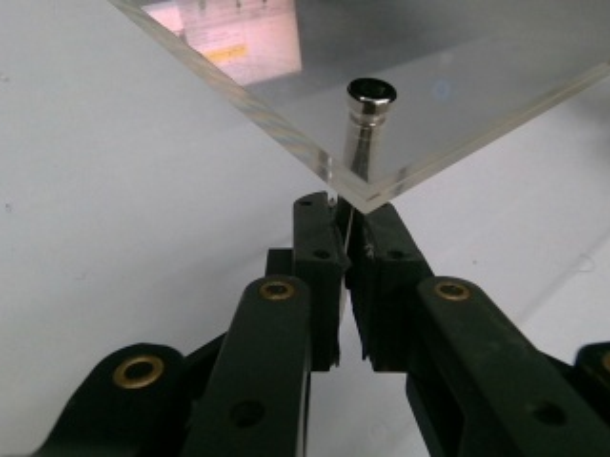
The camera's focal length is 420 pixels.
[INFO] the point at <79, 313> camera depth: 12.0 cm
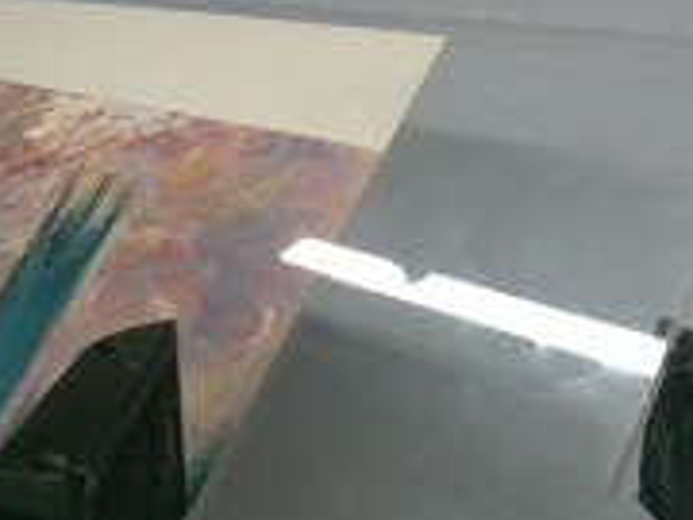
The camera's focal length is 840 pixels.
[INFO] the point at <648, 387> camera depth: 16.2 cm
